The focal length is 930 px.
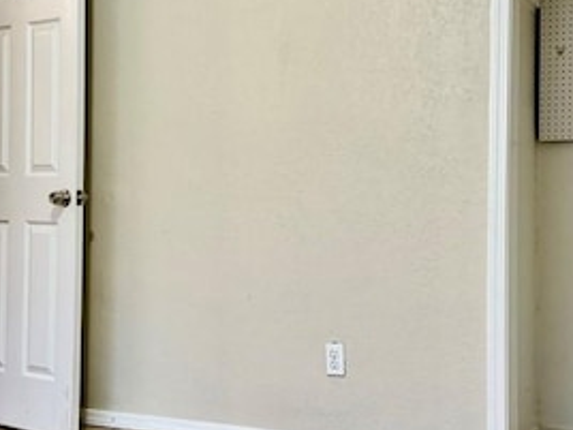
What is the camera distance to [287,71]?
11.2 feet

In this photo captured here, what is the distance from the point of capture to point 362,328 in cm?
332

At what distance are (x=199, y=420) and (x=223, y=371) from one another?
224mm

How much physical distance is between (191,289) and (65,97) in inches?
35.2

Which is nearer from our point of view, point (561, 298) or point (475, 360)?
point (475, 360)

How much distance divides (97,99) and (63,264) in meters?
0.71

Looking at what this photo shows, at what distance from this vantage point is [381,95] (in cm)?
326

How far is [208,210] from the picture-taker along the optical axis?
3581mm

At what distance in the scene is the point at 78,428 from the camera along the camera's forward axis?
3598 millimetres

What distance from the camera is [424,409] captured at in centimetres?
322

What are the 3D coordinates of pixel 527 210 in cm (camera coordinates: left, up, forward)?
(-92, 2, 357)

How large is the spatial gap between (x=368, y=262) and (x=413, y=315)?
245mm

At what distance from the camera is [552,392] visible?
12.3 feet

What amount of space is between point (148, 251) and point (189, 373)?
508 millimetres

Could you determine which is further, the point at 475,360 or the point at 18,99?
the point at 18,99

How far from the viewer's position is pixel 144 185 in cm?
371

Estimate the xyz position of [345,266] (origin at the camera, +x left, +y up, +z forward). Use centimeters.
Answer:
(-21, -18, 334)

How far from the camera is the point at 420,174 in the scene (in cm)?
321

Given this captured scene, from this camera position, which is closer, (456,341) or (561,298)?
(456,341)

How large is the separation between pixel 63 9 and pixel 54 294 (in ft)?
3.63

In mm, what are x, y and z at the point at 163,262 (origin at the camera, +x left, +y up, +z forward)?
(489, -185, 3678)
